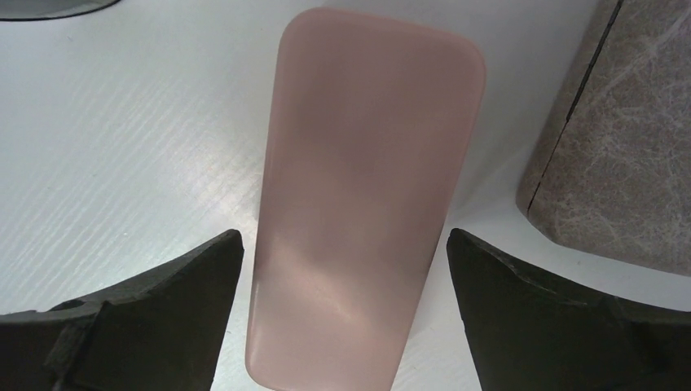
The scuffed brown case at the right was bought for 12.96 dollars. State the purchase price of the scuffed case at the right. It was bought for 12.96 dollars.
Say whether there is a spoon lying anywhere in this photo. No, there isn't.
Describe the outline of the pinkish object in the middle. An oblong with rounded corners
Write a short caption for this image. A smooth pink case lies on a pale surface between two dark gripper fingers.
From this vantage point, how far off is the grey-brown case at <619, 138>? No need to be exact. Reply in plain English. From the lens, the grey-brown case at <619, 138> is about 0.11 m away.
